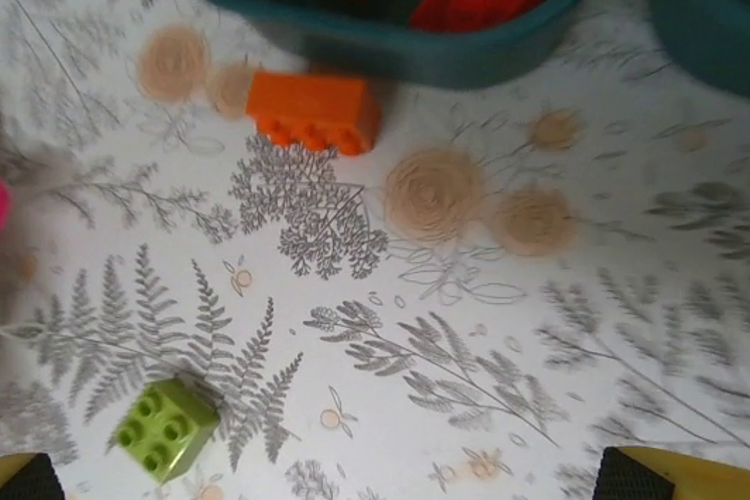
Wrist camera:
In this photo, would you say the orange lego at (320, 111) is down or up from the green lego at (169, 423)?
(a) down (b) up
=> (b)
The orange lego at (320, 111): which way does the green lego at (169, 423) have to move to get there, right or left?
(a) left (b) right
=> (b)
